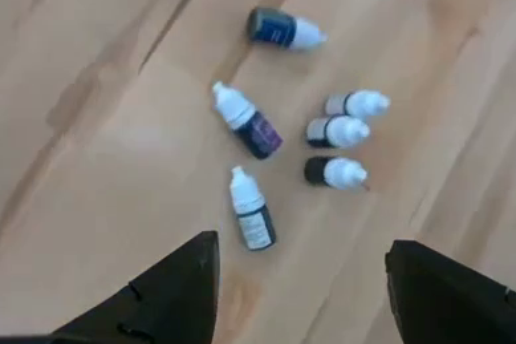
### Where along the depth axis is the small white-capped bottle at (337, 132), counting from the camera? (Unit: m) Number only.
0.242

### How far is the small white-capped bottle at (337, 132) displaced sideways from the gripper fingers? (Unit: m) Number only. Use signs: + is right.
0.028

